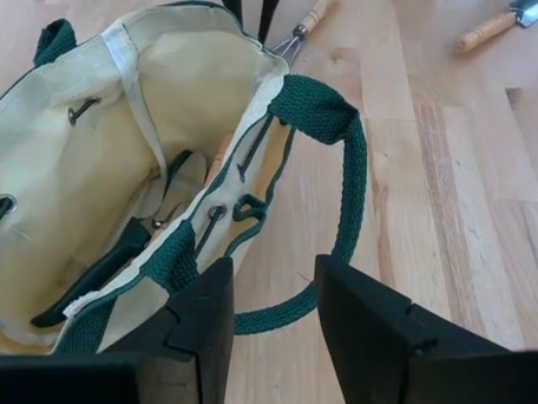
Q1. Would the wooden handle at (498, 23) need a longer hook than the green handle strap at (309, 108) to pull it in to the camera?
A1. yes

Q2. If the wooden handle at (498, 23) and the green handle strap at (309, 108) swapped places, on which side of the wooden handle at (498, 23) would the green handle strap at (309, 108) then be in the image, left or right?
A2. right

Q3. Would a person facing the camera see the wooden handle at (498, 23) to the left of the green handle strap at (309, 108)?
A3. yes

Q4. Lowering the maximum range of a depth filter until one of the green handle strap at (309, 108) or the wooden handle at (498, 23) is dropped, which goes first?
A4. the wooden handle

